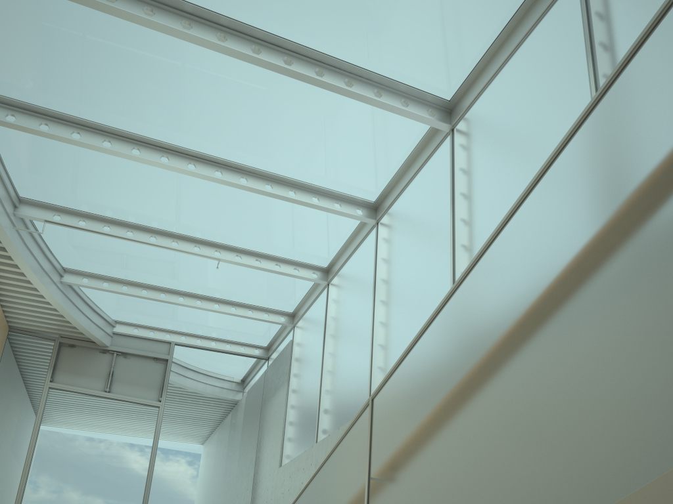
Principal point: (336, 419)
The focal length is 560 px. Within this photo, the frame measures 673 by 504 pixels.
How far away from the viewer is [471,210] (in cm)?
502

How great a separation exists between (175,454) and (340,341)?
448cm

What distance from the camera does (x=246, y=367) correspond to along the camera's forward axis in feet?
37.7

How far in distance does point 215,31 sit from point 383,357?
134 inches

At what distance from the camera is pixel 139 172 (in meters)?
6.65

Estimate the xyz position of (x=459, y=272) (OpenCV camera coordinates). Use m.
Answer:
(1.11, -1.32, 5.02)

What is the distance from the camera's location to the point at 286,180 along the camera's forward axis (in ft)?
22.1

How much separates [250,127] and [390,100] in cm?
154

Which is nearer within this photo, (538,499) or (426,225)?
(538,499)

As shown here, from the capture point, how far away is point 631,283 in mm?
1201

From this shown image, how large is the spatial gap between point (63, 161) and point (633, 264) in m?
7.05

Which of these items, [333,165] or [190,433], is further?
[190,433]

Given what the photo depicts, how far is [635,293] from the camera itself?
1.19 metres

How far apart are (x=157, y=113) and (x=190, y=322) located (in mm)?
5112

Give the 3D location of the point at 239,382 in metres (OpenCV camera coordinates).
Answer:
(-1.97, -0.73, 11.35)

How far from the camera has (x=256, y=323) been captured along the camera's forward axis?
10.6m

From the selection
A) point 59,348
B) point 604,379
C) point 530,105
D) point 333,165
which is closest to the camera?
point 604,379

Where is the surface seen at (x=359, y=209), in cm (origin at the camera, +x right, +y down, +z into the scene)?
(30, -269, 716)

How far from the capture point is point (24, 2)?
15.3ft

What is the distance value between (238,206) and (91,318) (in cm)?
416

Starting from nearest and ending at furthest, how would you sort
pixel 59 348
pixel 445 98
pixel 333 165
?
pixel 445 98 → pixel 333 165 → pixel 59 348

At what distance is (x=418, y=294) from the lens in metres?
5.72

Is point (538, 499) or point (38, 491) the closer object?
point (538, 499)
